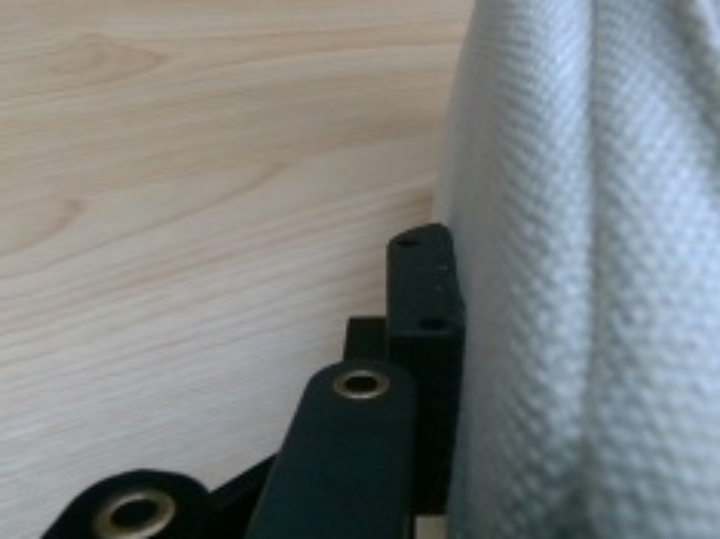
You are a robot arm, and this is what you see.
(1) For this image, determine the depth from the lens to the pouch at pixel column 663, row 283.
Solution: 0.062 m.
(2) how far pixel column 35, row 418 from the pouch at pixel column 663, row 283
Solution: 0.149 m.
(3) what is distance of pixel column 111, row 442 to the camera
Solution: 0.161 m.
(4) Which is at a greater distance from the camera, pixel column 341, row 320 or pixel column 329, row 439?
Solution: Pixel column 341, row 320.
